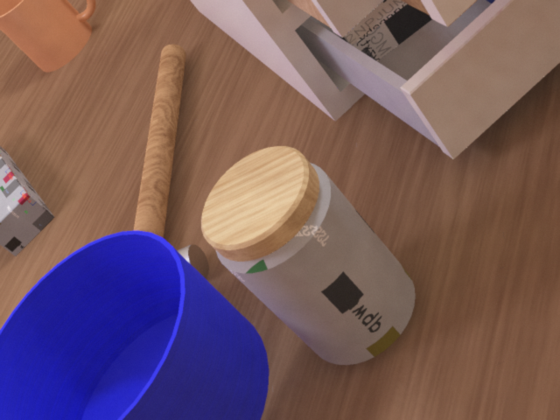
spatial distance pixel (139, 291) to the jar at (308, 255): 8 in
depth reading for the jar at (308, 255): 19 in
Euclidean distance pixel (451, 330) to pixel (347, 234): 4 in
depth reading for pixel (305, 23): 27 in
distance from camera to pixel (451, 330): 21 in
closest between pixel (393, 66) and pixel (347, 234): pixel (347, 234)
